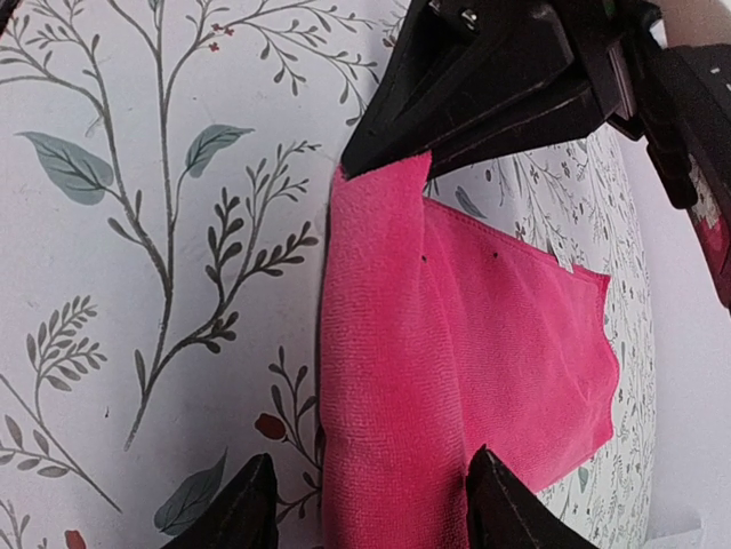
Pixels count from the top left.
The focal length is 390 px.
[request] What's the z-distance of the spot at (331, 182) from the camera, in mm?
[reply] roughly 141 millimeters
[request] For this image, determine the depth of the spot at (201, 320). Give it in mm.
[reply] roughly 103 millimeters
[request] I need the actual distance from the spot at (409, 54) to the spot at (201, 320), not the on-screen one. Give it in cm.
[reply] roughly 11 centimeters
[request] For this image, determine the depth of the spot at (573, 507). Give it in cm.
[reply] roughly 24 centimeters
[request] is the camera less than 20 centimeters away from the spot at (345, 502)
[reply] yes
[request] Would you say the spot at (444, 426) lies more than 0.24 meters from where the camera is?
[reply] no
